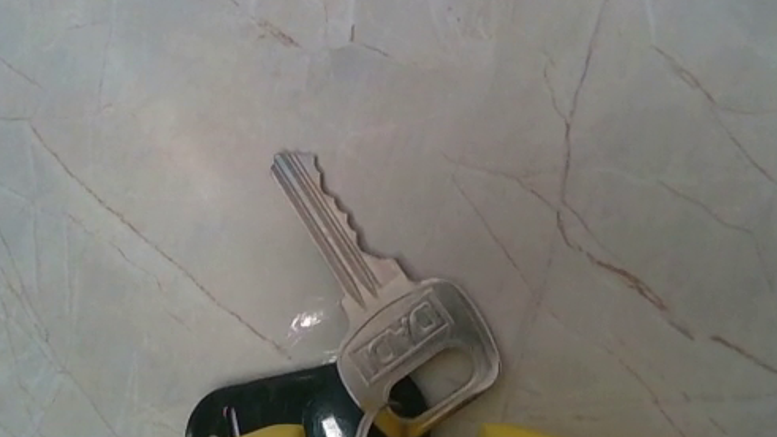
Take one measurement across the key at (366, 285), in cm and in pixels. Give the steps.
True size: about 5.3 cm
Endpoints: (276, 155), (454, 411)
Size in pixels = sqrt((454 - 276)^2 + (411 - 155)^2) = 312 px
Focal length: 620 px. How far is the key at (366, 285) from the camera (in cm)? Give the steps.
Distance from the camera = focal length * true size / size in pixels = 620 * 5.3 / 312 = 10.5 cm
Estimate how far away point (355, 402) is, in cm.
10.2
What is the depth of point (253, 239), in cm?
11.4
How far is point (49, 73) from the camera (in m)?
0.137
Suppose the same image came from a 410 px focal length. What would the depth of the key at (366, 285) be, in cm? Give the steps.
Distance from the camera = focal length * true size / size in pixels = 410 * 5.3 / 312 = 7.0 cm
